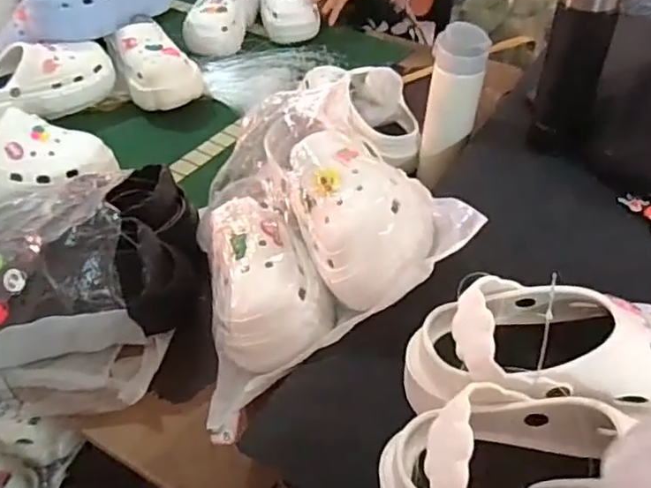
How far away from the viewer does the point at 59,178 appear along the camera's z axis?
805 mm

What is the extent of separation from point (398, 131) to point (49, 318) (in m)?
0.541

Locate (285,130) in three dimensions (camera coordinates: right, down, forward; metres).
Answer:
(-0.043, -0.123, 0.664)

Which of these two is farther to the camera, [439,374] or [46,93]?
[46,93]

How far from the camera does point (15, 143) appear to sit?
800mm

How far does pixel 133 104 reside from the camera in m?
1.042

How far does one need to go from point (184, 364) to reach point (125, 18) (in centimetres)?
69.6

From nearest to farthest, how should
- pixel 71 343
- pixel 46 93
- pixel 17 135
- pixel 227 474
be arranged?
pixel 227 474 < pixel 71 343 < pixel 17 135 < pixel 46 93

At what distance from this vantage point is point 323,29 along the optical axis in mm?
1234

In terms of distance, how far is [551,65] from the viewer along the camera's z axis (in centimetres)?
71.7

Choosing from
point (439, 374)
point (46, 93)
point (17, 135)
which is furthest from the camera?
point (46, 93)

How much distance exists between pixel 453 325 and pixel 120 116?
76.9 cm

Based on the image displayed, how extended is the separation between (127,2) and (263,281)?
721 millimetres

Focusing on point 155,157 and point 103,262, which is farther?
point 155,157

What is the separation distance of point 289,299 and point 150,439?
200mm

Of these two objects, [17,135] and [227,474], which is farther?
[17,135]

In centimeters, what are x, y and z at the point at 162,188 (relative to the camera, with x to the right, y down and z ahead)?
(-19.7, -6.7, 73.6)

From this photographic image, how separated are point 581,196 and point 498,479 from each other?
0.413m

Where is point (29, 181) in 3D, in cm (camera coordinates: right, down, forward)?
(-38.9, -8.2, 80.1)

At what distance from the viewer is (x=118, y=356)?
2.174 feet

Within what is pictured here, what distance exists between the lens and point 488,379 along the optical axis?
419 millimetres

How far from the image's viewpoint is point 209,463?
0.575m

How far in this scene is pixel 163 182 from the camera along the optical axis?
2.411 ft
